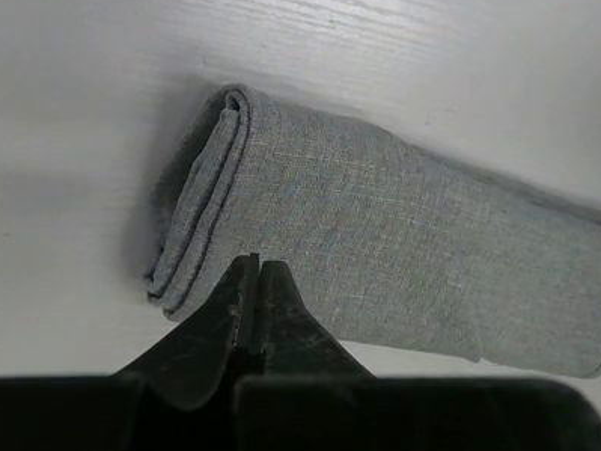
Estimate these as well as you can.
What is the range offset of pixel x=597, y=9 behind pixel x=152, y=177 (centimeters)? Round it. Leave out the unit. Answer: 6
Which is closer to where the photo was taken from, pixel x=253, y=432 or pixel x=33, y=237? Answer: pixel x=253, y=432
So how far away from us is pixel x=383, y=168 in this picture (centimeters)? Round it. Leave out the unit. Answer: 21
depth of pixel x=353, y=237
[centimeters] Round it. Leave out the unit. Answer: 22
